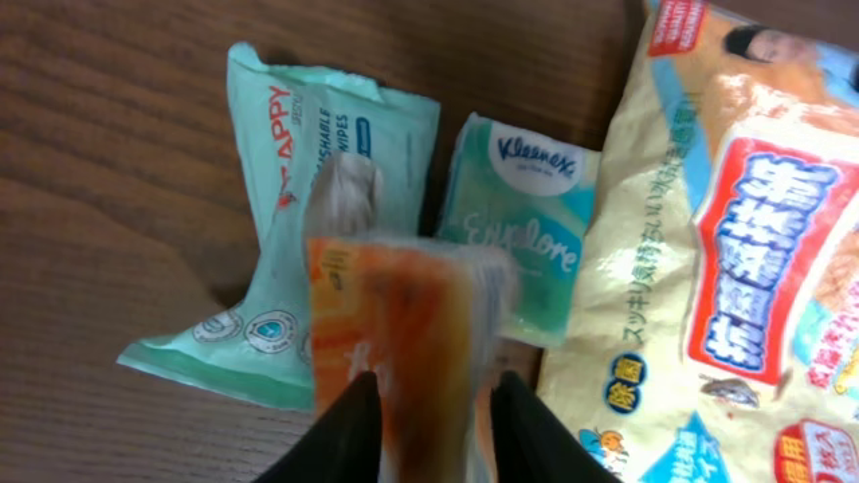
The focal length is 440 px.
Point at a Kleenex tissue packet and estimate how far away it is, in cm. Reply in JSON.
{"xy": [524, 201], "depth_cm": 15.1}
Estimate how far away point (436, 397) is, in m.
0.098
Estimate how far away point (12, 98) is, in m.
0.153
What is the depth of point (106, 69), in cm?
16.0
